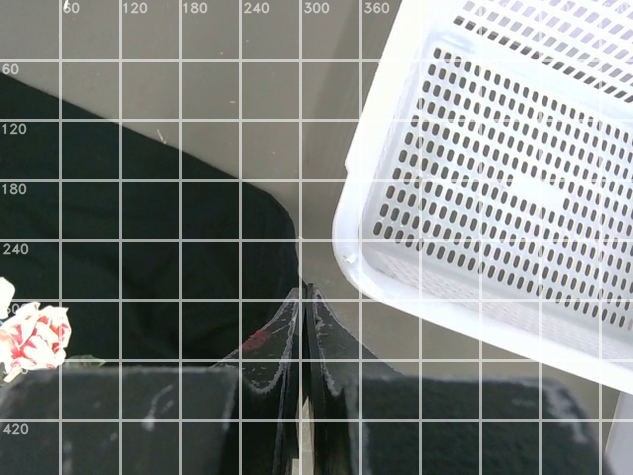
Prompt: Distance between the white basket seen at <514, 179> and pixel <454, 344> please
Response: around 14.9 centimetres

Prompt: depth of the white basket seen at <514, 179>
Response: around 32.8 centimetres

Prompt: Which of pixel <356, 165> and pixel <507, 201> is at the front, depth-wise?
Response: pixel <356, 165>

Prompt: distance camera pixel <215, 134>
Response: around 29.8 centimetres

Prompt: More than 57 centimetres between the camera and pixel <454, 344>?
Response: no

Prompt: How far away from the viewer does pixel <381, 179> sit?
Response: around 31.0 centimetres

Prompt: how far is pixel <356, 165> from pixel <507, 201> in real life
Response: around 18.4 centimetres

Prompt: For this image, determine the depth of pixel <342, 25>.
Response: around 31.5 centimetres

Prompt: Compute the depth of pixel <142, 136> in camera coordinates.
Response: around 28.9 centimetres

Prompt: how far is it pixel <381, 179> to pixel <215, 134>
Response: around 13.5 centimetres

